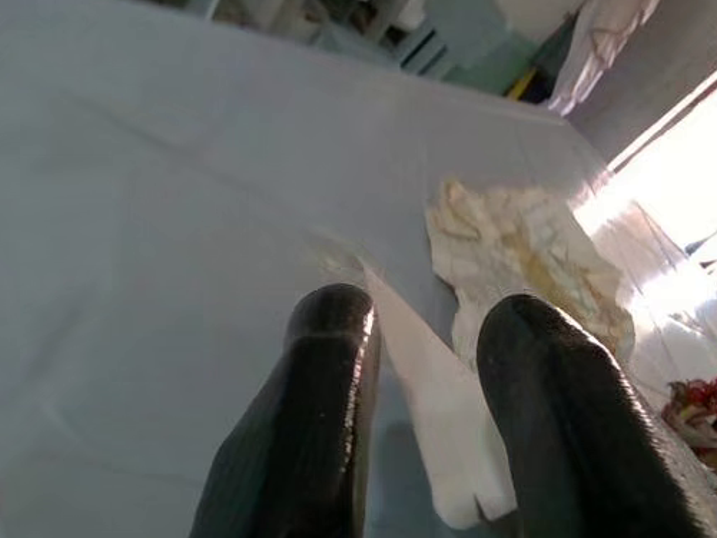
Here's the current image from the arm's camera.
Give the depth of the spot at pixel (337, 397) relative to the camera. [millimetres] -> About 69 mm
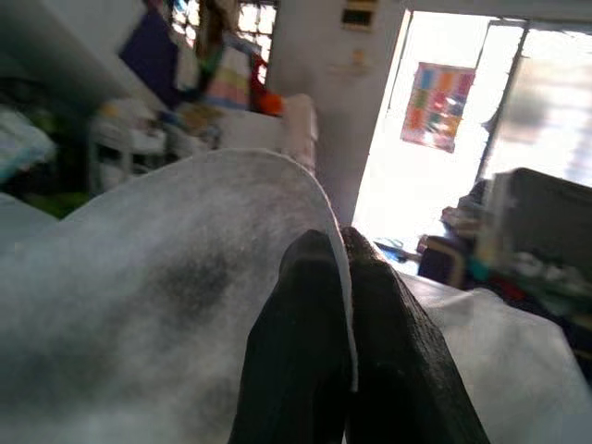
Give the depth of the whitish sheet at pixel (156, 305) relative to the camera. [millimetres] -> About 134 mm
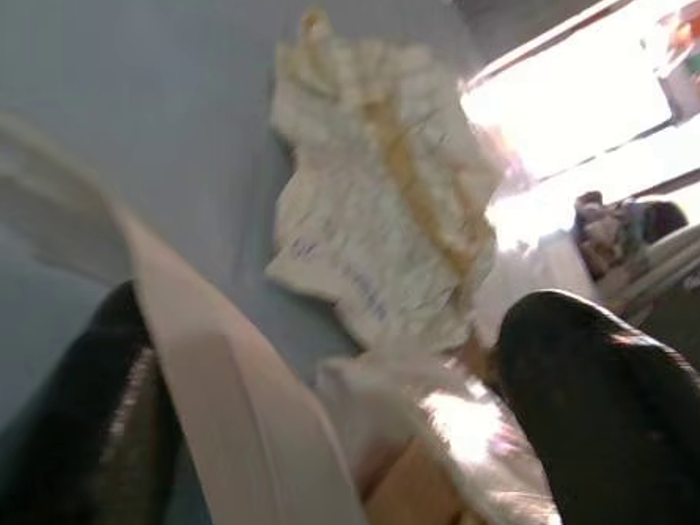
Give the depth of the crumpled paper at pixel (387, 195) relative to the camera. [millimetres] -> About 232 mm
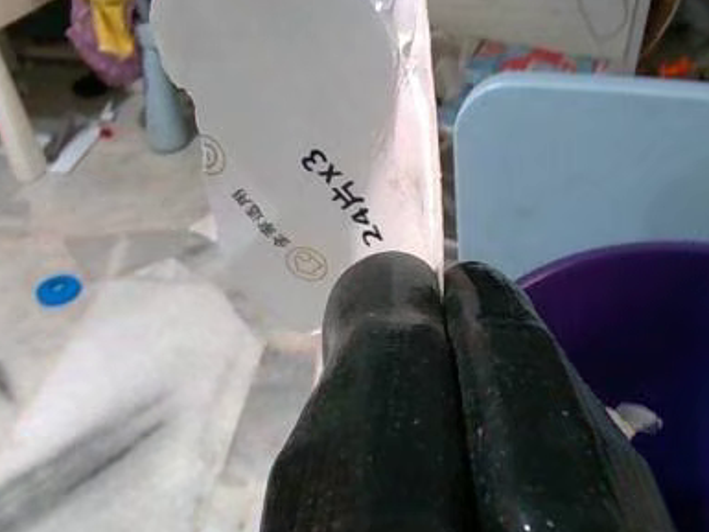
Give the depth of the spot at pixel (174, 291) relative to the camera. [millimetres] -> About 1262 mm
